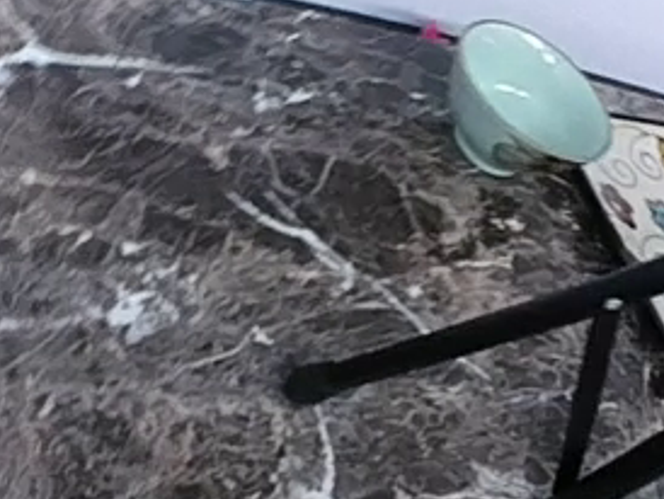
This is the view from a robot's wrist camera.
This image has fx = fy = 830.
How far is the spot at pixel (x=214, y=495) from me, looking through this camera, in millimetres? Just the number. 335
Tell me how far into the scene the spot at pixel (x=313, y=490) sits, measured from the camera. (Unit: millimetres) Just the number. 355
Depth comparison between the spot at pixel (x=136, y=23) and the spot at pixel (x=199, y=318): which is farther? spot at pixel (x=136, y=23)
